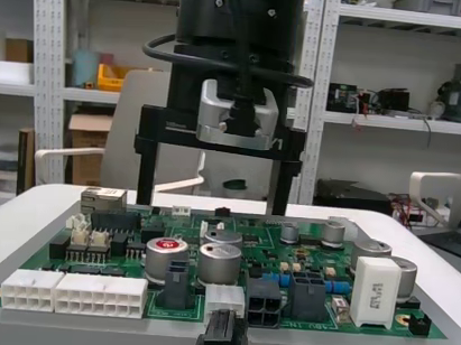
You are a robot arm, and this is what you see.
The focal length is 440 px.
**Question:** Find the true width of the white connector block seen at column 22, row 289. Give it in meters.
**Answer:** Approx. 0.02 meters.

